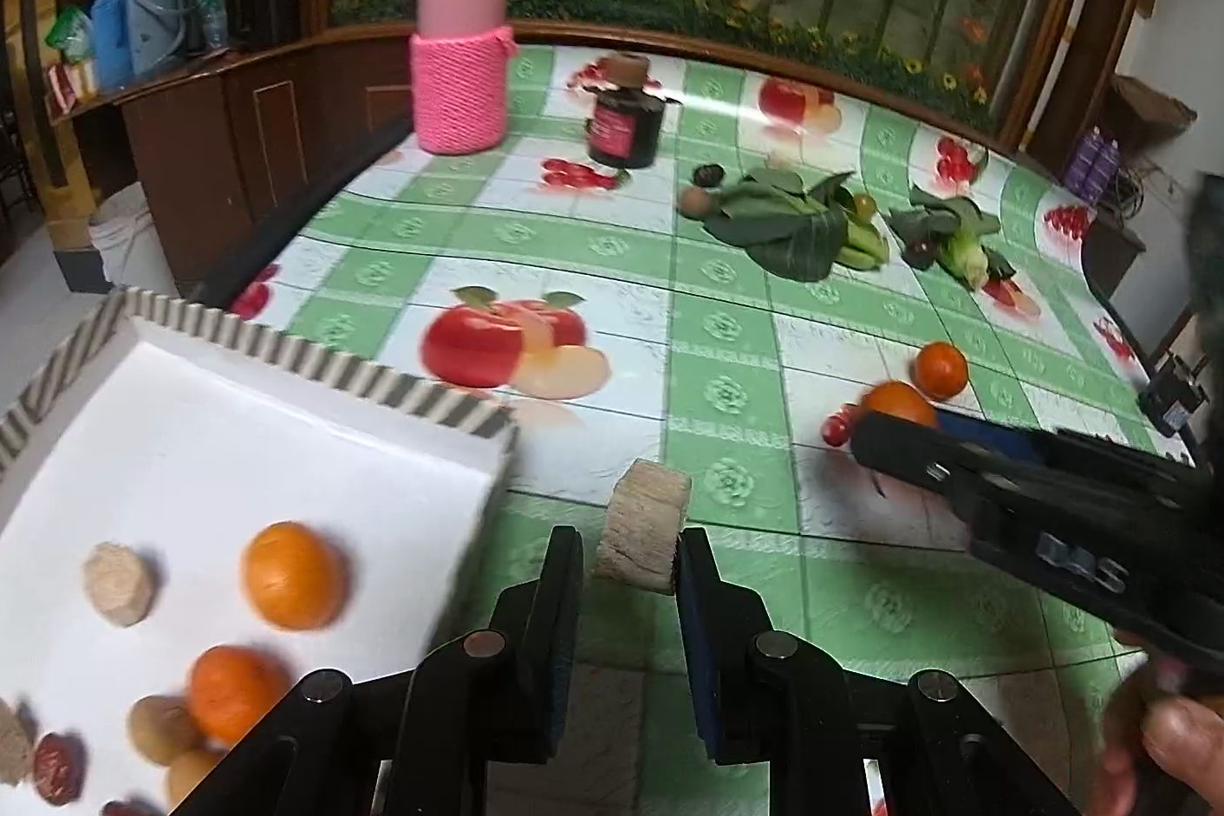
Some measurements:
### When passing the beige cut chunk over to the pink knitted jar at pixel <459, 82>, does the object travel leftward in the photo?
yes

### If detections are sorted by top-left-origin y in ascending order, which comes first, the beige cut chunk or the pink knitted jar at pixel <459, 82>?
the pink knitted jar

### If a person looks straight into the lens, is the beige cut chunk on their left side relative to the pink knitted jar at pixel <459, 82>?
yes

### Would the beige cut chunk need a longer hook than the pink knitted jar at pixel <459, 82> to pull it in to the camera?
no

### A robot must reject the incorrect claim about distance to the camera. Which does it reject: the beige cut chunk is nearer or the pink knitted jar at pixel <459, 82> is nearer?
the pink knitted jar is nearer

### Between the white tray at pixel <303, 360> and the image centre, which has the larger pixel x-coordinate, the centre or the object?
the centre

